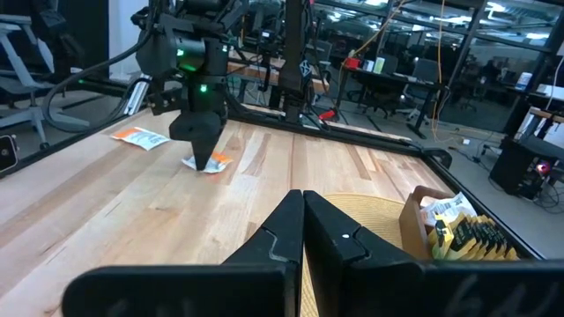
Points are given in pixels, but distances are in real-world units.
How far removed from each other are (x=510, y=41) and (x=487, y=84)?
507 mm

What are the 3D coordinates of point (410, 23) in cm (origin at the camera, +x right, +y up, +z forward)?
(153.5, 158.7, 336.1)

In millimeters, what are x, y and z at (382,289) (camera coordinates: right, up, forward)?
(17, -21, 46)

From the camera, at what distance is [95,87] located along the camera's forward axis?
2.314ft

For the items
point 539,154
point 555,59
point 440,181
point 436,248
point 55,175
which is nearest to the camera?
point 436,248

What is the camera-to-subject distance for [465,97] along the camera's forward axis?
363.0 centimetres

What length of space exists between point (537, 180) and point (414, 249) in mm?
3073

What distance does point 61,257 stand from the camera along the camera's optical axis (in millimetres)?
268

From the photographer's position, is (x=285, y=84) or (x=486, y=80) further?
(x=486, y=80)

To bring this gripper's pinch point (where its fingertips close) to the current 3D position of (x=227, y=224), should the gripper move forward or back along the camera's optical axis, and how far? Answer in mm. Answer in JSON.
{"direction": "forward", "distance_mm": 247}

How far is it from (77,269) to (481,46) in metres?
4.387

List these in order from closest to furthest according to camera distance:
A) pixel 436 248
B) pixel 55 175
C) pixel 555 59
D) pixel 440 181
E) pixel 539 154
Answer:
pixel 436 248, pixel 55 175, pixel 440 181, pixel 539 154, pixel 555 59

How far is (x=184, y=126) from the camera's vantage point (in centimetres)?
37.7

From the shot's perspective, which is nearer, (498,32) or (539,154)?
(539,154)

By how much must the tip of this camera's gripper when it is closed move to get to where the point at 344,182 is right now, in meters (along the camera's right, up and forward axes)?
(0.105, -0.028, 0.411)

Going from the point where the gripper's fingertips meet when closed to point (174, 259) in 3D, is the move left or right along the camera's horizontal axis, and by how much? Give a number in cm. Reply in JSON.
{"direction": "left", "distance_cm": 12.0}

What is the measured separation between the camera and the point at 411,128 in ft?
11.865

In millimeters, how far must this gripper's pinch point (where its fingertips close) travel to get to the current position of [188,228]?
266

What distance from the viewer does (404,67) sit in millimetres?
3501

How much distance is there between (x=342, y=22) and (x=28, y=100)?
10.086 feet

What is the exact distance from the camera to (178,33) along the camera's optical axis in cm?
34.1

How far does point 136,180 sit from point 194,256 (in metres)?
0.173

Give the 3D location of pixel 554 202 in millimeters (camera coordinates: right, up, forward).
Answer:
(2505, -420, 2588)

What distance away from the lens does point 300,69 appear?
658 mm

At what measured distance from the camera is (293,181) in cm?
48.8

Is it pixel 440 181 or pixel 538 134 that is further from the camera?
pixel 538 134

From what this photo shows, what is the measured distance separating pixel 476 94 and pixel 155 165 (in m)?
4.195
